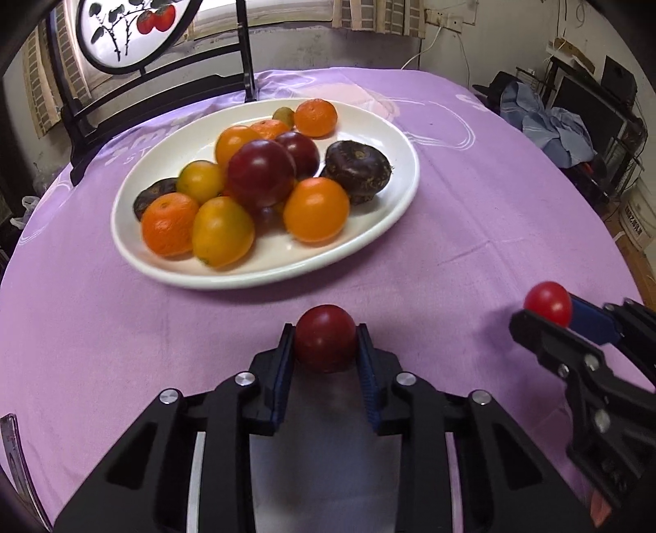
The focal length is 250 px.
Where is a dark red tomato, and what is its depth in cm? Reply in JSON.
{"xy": [324, 339], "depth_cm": 10.3}
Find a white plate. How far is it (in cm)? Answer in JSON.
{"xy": [279, 258], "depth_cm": 15.0}
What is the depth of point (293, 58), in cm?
70.9
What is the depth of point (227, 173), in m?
0.121
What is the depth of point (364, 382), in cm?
9.1
